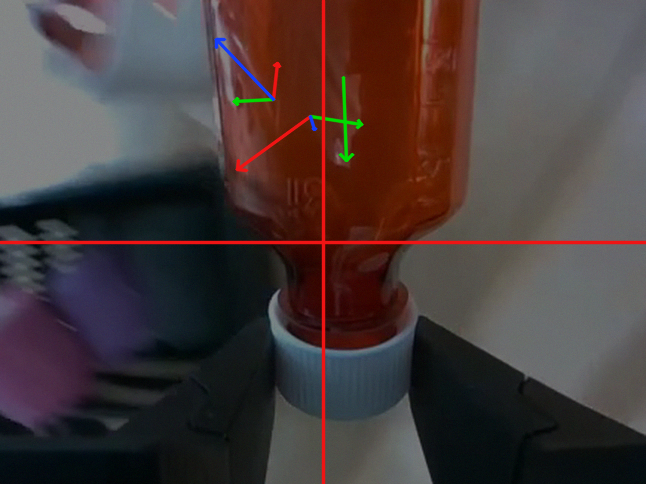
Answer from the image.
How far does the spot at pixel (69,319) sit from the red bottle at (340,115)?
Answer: ~20.2 cm
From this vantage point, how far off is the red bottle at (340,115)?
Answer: Somewhere near 7.3 cm.
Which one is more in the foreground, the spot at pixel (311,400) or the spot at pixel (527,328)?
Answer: That's the spot at pixel (311,400).
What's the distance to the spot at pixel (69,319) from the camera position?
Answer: Somewhere near 22.2 cm.
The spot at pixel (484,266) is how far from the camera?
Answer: About 20.1 cm from the camera.
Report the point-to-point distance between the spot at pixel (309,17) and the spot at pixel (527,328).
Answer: It's about 17.1 cm.
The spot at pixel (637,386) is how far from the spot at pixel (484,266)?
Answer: I'd say 7.3 cm.
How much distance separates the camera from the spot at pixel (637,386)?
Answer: Close to 19.0 cm.
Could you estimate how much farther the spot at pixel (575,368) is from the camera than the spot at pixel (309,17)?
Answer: The spot at pixel (575,368) sits 12.7 cm further back.
